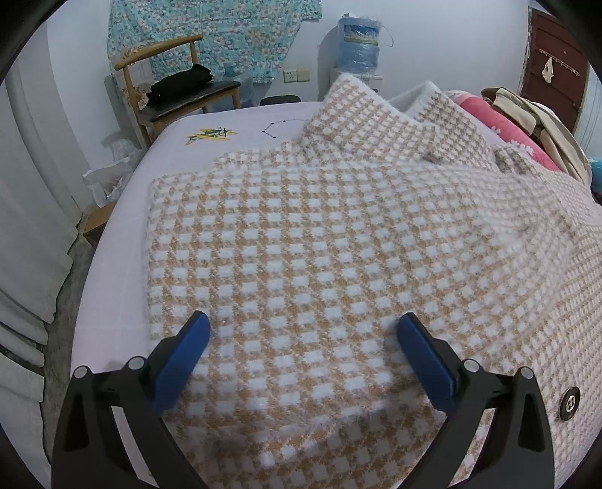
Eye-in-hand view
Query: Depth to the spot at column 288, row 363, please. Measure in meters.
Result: 0.099 meters.
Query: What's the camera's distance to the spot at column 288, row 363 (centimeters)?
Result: 9.9 centimeters.
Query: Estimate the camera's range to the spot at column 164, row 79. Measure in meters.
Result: 0.625 meters.
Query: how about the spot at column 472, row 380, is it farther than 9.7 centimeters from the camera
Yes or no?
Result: No.
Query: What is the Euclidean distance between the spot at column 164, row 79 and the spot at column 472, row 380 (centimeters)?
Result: 114.2 centimeters.
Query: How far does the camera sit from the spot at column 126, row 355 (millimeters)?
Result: 106 millimeters.
